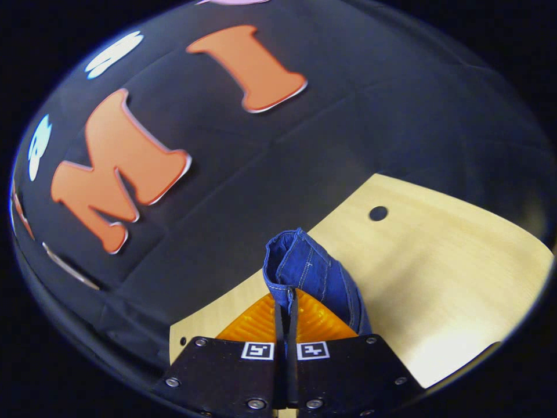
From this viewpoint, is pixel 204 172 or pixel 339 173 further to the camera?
pixel 339 173

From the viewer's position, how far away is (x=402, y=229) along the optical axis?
347 millimetres

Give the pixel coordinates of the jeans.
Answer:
[310, 267]

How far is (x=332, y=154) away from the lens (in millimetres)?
487

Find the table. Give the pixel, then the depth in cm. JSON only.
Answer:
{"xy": [431, 261], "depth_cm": 24.7}

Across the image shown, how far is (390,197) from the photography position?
44.0 cm

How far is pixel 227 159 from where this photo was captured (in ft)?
1.29

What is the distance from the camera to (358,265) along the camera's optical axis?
357mm

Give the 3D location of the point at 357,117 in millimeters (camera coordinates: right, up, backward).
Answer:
(233, 312, -458)

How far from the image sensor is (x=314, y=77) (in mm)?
359

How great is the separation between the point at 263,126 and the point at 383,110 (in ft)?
1.22

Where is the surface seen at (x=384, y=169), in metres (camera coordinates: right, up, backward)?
(0.366, 0.156, -0.555)

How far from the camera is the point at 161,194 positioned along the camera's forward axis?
36.0 cm

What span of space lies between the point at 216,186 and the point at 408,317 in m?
0.49

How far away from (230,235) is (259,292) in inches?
7.65

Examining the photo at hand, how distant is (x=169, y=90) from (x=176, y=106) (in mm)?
52

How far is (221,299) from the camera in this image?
0.53m

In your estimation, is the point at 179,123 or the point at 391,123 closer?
the point at 179,123
